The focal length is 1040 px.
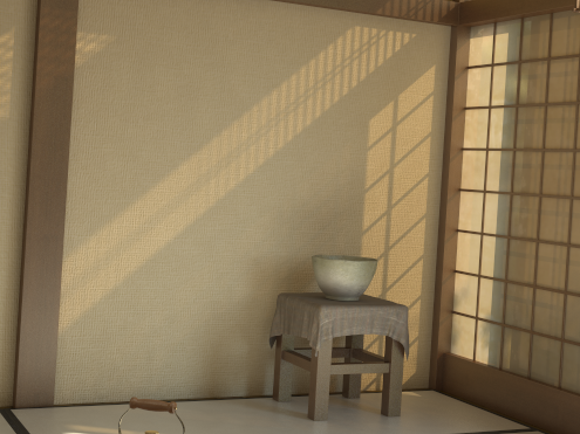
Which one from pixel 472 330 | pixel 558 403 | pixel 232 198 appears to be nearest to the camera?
pixel 558 403

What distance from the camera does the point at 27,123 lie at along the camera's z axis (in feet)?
17.3

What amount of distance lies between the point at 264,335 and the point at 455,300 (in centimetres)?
124

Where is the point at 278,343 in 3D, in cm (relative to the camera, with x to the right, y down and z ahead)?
(-6, 70, 577)

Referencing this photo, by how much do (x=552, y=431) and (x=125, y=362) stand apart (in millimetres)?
2269

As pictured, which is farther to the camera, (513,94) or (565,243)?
(513,94)

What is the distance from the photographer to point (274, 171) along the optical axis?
5877mm

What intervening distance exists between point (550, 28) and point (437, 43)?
2.81 feet

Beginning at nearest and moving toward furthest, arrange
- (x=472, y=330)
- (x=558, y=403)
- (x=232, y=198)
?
(x=558, y=403) → (x=232, y=198) → (x=472, y=330)

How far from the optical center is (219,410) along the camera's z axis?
5470 mm

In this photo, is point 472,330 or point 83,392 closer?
point 83,392

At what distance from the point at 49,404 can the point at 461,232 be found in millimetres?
2599

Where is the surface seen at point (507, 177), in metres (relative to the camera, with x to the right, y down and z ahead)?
(1.25, -0.23, 5.91)

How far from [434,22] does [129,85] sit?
6.33ft

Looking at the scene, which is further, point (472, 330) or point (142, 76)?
point (472, 330)

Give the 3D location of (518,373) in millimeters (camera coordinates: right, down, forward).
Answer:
(1269, 870, 5776)

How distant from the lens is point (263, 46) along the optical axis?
228 inches

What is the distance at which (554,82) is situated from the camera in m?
5.57

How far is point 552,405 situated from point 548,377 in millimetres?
167

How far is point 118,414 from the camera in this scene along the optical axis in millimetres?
5247

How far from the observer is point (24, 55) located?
17.2ft

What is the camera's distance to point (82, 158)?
17.7 ft

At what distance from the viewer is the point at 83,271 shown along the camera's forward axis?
545 cm
